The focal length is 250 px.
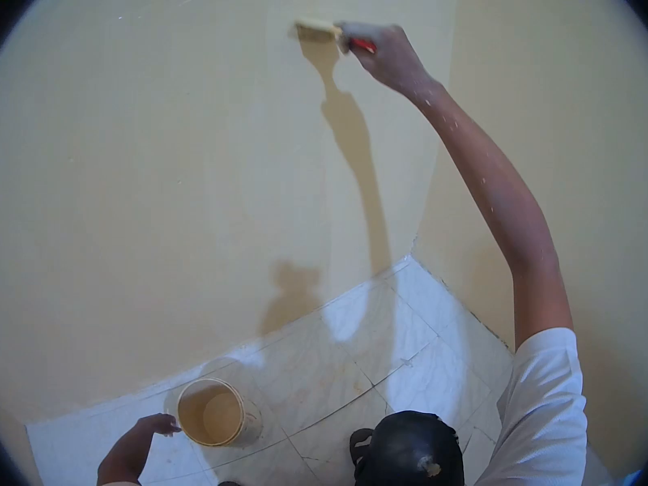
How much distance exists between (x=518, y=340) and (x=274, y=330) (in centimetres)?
72.0

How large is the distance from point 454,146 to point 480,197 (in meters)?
0.07

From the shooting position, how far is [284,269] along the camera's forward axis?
2.152ft

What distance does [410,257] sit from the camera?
1.01 m

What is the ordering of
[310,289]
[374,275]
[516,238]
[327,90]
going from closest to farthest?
[516,238] < [327,90] < [310,289] < [374,275]

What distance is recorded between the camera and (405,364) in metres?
0.69

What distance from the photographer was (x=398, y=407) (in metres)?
0.59

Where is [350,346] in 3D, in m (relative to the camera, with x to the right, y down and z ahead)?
(0.083, 0.328, 0.737)

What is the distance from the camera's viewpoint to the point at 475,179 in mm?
250

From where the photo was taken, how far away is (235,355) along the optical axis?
0.72 m

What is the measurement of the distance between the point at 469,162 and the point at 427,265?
776mm

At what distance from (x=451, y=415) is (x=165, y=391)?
3.029 feet

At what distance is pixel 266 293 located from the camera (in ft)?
2.22

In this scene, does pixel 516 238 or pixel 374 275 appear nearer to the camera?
pixel 516 238

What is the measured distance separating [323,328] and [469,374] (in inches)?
20.93

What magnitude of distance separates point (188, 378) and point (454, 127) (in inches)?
36.26

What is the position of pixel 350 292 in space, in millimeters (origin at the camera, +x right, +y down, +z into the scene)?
(98, 183, 911)

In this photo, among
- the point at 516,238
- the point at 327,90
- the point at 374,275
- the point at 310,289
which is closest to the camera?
the point at 516,238

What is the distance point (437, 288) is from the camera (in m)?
0.90

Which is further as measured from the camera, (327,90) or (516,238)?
(327,90)

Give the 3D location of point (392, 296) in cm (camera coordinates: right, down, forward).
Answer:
(25.7, 19.8, 89.3)

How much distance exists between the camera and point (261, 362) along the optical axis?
2.300 feet
